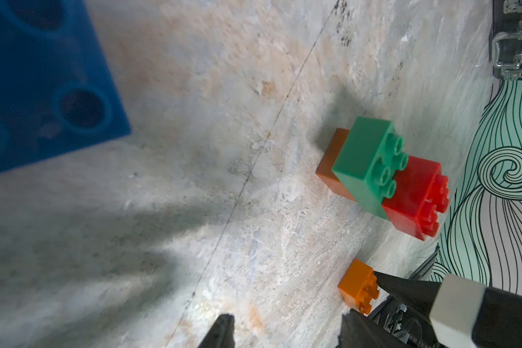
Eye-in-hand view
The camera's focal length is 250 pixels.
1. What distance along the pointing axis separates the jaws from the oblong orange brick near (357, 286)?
9.5 centimeters
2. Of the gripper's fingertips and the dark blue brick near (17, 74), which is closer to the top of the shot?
the dark blue brick near (17, 74)
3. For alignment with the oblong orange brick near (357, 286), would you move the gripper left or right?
right
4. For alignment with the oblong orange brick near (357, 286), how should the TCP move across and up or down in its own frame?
right: 6.4 centimeters; down: 8.8 centimeters
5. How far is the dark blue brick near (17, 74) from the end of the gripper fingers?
9.8 centimeters
